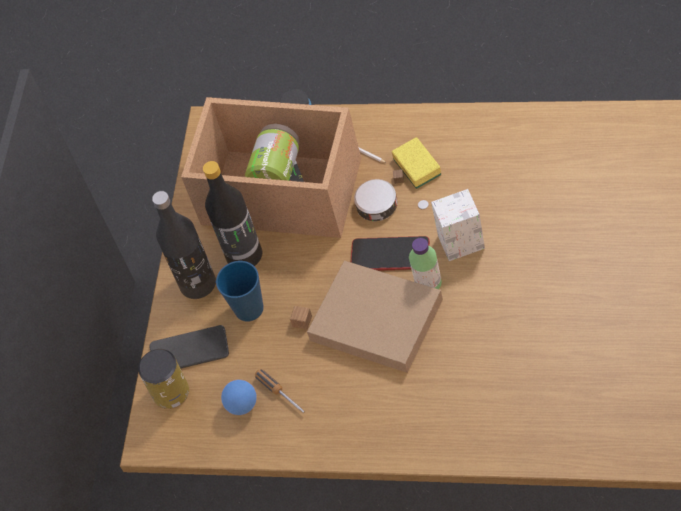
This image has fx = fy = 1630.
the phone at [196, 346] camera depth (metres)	3.20
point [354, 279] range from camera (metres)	3.19
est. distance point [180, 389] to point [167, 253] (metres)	0.26
